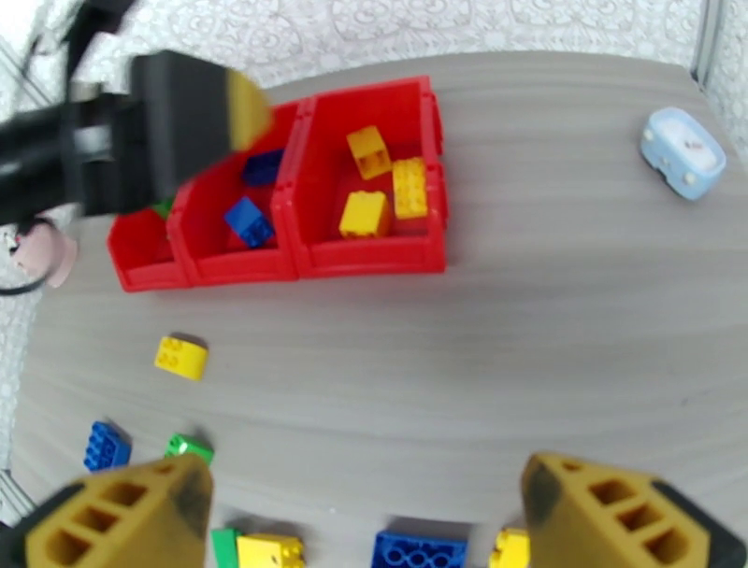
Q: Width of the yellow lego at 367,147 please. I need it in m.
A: ~0.031m.
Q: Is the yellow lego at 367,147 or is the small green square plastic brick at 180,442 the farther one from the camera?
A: The yellow lego.
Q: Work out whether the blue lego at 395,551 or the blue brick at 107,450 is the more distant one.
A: The blue brick.
